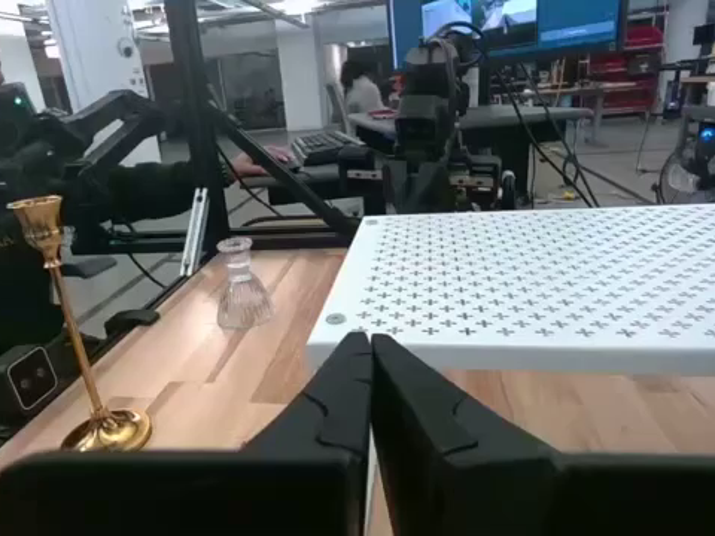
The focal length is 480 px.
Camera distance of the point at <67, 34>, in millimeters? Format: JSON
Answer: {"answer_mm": 2675}
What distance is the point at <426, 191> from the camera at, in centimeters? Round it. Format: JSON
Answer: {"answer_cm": 54}
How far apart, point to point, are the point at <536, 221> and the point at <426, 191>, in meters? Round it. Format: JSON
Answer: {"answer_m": 0.19}
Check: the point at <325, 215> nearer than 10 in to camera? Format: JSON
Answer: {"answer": false}
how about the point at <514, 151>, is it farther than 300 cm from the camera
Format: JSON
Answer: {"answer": false}
